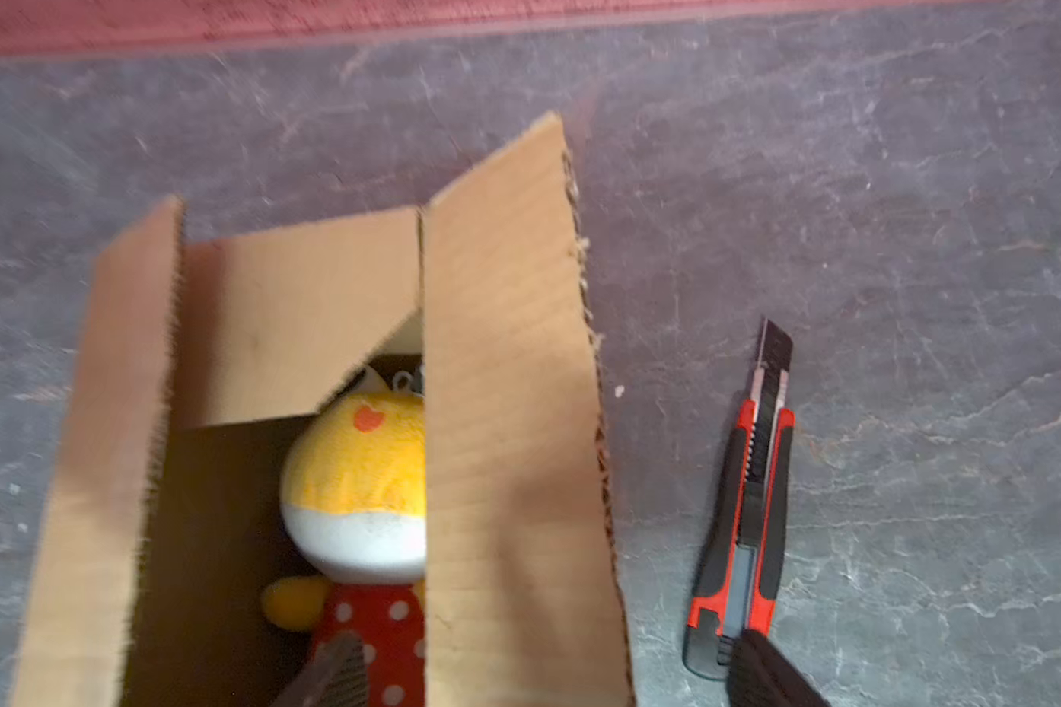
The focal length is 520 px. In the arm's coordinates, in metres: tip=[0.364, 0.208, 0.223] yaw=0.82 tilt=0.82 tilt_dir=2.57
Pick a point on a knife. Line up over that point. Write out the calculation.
Knife: at (747, 512)
Where the gripper would land: (549, 649)
Offset right in the picture ≈ 0.080 m
Offset up in the picture ≈ 0.042 m
Picture right, in the arm's axes = (cos(yaw), sin(yaw)) = (cos(0.82), sin(0.82)) = (0.682, 0.731)
Picture up, in the arm's axes = (-sin(yaw), cos(yaw)) = (-0.731, 0.682)
Move = offset right * picture right + offset up * picture up = 0.080 * (0.682, 0.731) + 0.042 * (-0.731, 0.682) = (0.024, 0.087) m
Goal = tip + move = (0.364, 0.208) + (0.024, 0.087) = (0.388, 0.295) m
Length of the move = sqrt(0.024^2 + 0.087^2) = 0.090 m
Lined up to begin with (within 0.02 m)? 0.090 >= 0.02, so no
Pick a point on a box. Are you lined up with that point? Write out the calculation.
Box: at (504, 482)
Where the gripper would land: (549, 649)
Offset right in the picture ≈ -0.012 m
Offset up in the picture ≈ 0.035 m
Picture right, in the arm's axes = (cos(yaw), sin(yaw)) = (cos(0.82), sin(0.82)) = (0.682, 0.731)
Picture up, in the arm's axes = (-sin(yaw), cos(yaw)) = (-0.731, 0.682)
Move = offset right * picture right + offset up * picture up = -0.012 * (0.682, 0.731) + 0.035 * (-0.731, 0.682) = (-0.034, 0.015) m
Goal = tip + move = (0.364, 0.208) + (-0.034, 0.015) = (0.330, 0.223) m
Length of the move = sqrt((-0.034)^2 + 0.015^2) = 0.037 m
Lined up (within 0.02 m)? 0.037 >= 0.02, so no
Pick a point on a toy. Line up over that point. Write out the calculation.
Toy: at (363, 482)
Where the gripper would land: (549, 649)
Offset right in the picture ≈ -0.098 m
Offset up in the picture ≈ 0.049 m
Picture right, in the arm's axes = (cos(yaw), sin(yaw)) = (cos(0.82), sin(0.82)) = (0.682, 0.731)
Picture up, in the arm's axes = (-sin(yaw), cos(yaw)) = (-0.731, 0.682)
Move = offset right * picture right + offset up * picture up = -0.098 * (0.682, 0.731) + 0.049 * (-0.731, 0.682) = (-0.103, -0.038) m
Goal = tip + move = (0.364, 0.208) + (-0.103, -0.038) = (0.261, 0.170) m
Length of the move = sqrt((-0.103)^2 + (-0.038)^2) = 0.110 m
Lined up to begin with (within 0.02 m)? 0.110 >= 0.02, so no
